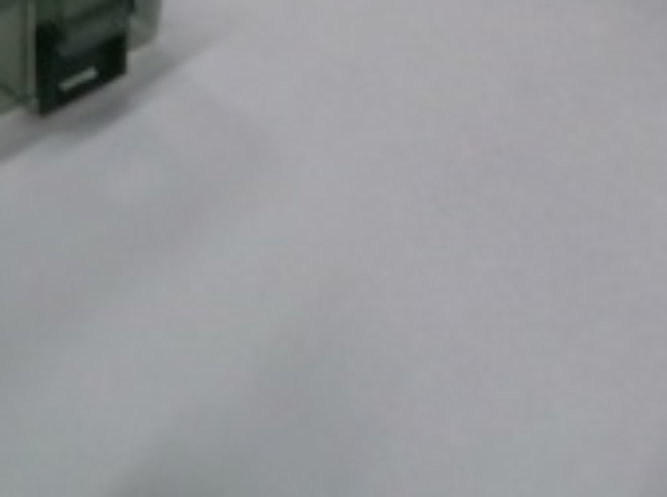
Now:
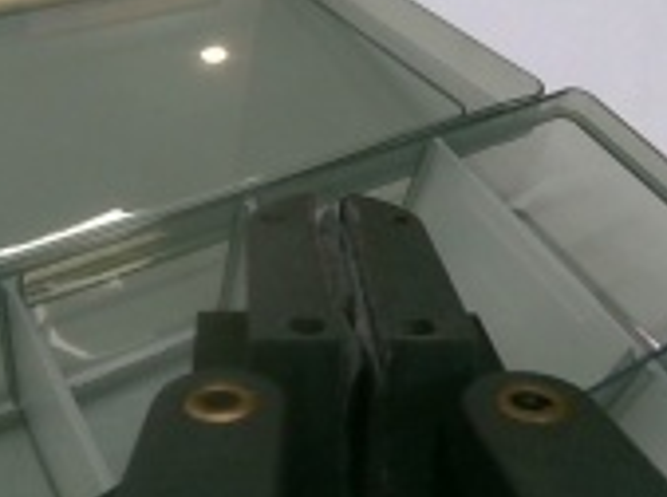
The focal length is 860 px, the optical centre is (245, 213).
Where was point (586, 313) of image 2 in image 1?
out of view
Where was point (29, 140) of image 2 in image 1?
out of view
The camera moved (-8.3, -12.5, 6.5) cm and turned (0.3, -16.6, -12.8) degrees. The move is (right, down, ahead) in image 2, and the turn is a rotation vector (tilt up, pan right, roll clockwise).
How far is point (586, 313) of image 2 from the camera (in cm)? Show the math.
Same point in image 1: out of view, so can't triangulate
Depth ≈ 16.5 cm
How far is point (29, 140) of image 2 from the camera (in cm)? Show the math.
Same point in image 1: out of view, so can't triangulate
Depth ≈ 22.4 cm
